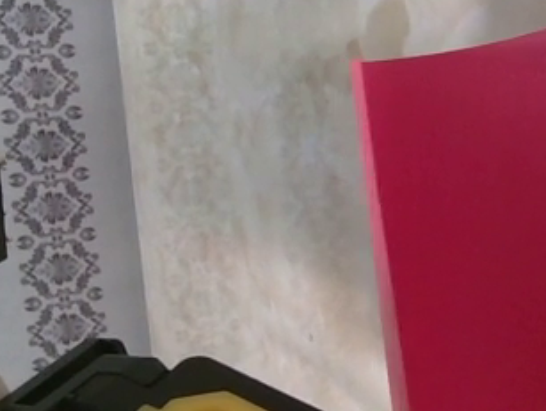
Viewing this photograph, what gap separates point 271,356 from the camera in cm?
33.2

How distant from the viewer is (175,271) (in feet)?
1.697

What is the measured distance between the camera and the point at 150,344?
70.5cm

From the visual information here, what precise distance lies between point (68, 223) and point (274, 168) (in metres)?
0.433

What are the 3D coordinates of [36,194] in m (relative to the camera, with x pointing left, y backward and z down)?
(0.211, -0.677, -0.010)

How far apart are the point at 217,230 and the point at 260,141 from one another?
0.096 m

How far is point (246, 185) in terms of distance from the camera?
13.24 inches

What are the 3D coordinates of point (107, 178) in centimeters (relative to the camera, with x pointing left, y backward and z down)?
(15.2, -68.8, -2.5)

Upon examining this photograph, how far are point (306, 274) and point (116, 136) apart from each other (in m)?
0.451

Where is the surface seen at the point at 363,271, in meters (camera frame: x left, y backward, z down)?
(-0.030, -0.225, 0.021)

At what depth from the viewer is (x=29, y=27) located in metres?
0.666

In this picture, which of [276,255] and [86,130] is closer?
[276,255]

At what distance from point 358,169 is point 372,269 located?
3.2cm

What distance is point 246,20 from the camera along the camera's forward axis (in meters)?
0.308

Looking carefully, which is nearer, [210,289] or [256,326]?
[256,326]

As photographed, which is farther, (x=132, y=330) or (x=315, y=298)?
(x=132, y=330)

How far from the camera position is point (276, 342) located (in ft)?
1.052

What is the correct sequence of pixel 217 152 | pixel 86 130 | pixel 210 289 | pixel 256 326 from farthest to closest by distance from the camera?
pixel 86 130 → pixel 210 289 → pixel 217 152 → pixel 256 326

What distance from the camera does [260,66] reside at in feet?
0.975

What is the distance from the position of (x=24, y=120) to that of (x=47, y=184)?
0.061 meters

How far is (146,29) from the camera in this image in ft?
1.682

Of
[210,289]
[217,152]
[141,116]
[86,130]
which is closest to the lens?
[217,152]

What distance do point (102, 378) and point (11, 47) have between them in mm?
571
